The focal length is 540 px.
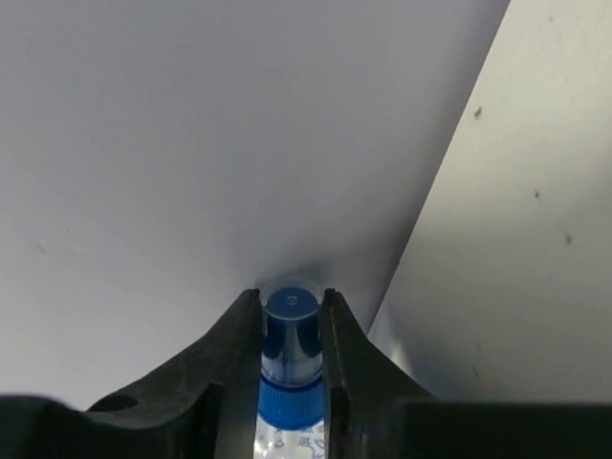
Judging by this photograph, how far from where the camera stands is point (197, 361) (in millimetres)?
94

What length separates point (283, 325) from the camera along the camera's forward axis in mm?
117

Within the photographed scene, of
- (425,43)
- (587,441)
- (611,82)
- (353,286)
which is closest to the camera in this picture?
(587,441)

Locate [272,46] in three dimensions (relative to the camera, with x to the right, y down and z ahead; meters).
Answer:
(-0.006, -0.034, 0.101)

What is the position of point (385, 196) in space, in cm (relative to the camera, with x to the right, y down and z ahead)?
(1.9, -0.8, 12.7)

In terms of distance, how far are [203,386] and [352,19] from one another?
6.9 cm

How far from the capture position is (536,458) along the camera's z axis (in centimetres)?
3.1

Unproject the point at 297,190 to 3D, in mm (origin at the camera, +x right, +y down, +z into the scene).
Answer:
(-2, -9, 123)

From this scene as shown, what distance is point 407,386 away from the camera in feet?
0.266

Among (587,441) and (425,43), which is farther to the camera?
(425,43)

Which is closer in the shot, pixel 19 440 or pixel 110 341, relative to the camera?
pixel 19 440

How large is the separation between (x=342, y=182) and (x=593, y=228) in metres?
0.059

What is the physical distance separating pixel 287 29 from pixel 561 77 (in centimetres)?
4.8

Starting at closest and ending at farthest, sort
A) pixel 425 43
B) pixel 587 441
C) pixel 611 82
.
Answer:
pixel 587 441
pixel 611 82
pixel 425 43

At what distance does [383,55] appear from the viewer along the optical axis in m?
0.104

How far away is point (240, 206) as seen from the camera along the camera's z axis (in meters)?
0.124

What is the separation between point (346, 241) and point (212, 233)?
3.3 cm

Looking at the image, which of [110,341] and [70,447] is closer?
[70,447]

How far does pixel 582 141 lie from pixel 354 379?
0.160 feet

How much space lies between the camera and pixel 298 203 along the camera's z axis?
0.411 feet

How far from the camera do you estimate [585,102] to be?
0.246 feet

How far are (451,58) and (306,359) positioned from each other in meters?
0.064

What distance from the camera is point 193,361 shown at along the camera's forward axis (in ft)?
0.309
